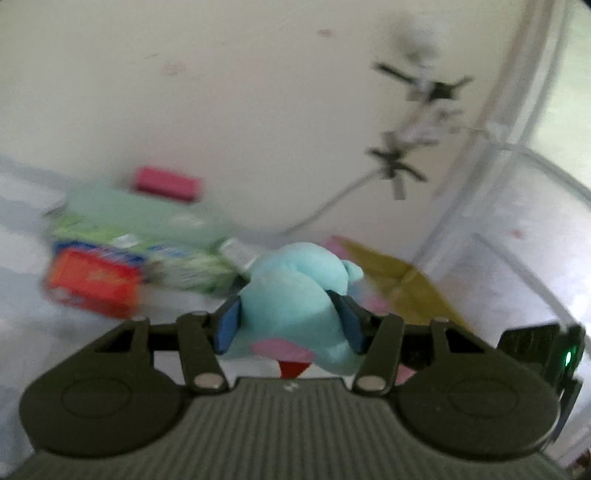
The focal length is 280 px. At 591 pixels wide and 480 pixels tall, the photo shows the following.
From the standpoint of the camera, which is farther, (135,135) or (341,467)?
(135,135)

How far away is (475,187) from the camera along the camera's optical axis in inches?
26.79

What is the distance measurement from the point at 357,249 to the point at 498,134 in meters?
0.43

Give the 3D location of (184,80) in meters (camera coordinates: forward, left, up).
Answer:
(0.346, 0.164, 0.247)

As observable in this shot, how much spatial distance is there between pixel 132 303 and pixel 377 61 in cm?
56.1

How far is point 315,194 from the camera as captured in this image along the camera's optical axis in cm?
56.8

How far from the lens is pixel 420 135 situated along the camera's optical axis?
1.680 ft

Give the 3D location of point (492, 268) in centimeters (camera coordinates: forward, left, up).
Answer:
(59.5, -54.1, -7.2)

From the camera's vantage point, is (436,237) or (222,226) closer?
(222,226)

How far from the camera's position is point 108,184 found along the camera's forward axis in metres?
0.39

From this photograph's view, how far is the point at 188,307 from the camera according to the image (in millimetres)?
283

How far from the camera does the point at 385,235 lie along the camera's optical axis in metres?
0.74

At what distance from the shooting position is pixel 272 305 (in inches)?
4.83

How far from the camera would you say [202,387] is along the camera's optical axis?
0.06m

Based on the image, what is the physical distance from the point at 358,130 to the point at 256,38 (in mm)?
273

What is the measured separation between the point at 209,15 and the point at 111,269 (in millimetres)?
378

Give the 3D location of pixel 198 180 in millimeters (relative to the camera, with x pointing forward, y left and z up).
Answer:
(421, 150, 99)

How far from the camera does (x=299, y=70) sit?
0.40 metres

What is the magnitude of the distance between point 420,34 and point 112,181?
620mm

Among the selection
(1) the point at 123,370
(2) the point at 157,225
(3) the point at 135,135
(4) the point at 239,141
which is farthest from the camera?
(4) the point at 239,141

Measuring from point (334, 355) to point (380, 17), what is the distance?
1.879ft

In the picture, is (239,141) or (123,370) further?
(239,141)

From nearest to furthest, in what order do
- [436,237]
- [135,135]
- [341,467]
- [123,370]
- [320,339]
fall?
[341,467] → [123,370] → [320,339] → [135,135] → [436,237]
